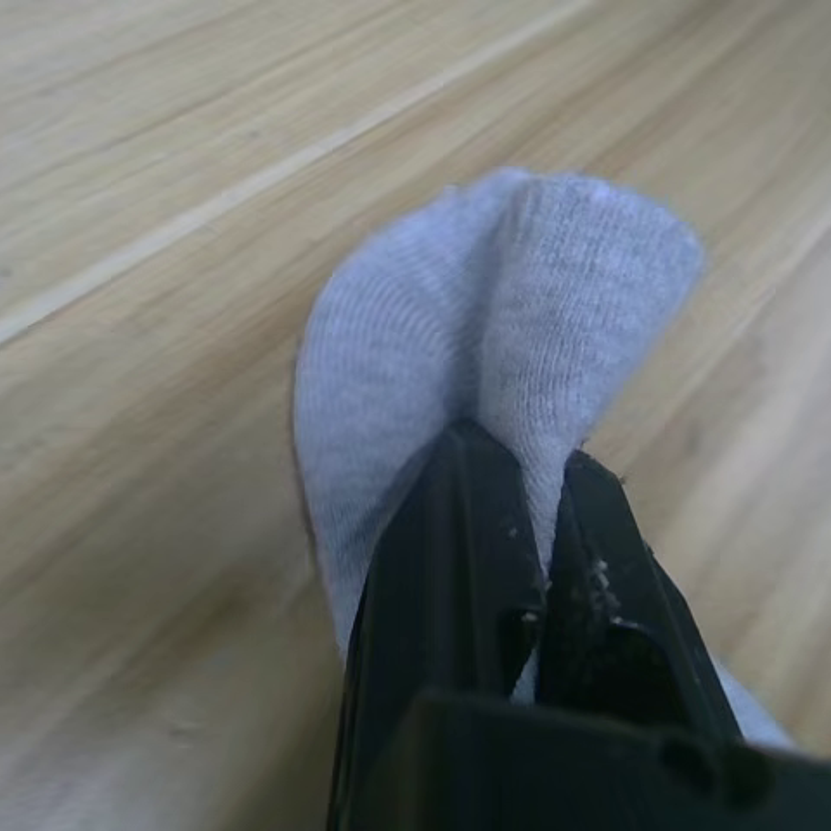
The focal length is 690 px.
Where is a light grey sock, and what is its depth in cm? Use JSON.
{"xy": [499, 336], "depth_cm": 8.7}
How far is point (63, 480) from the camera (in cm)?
10.4
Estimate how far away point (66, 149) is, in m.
0.139
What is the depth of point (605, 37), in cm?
19.0
